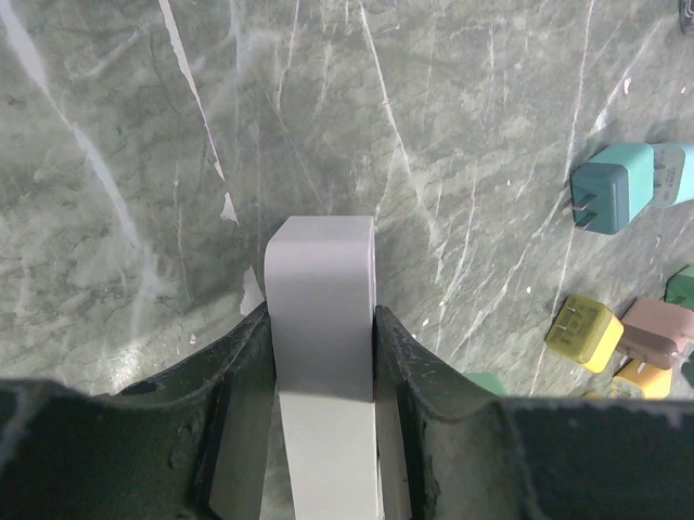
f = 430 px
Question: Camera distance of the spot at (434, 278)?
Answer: Approx. 216mm.

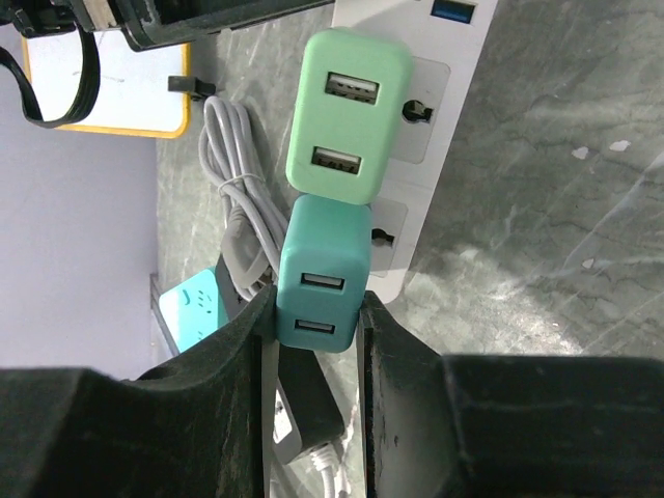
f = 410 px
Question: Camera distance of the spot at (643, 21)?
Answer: Approx. 112mm.

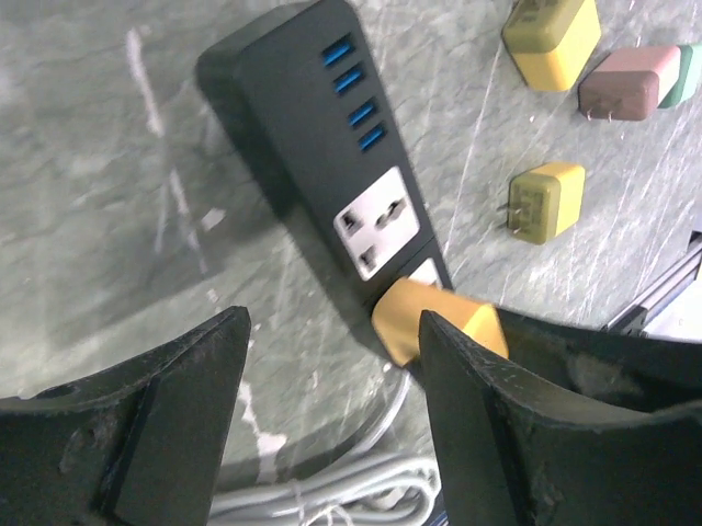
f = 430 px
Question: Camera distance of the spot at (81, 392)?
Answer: Approx. 74mm.

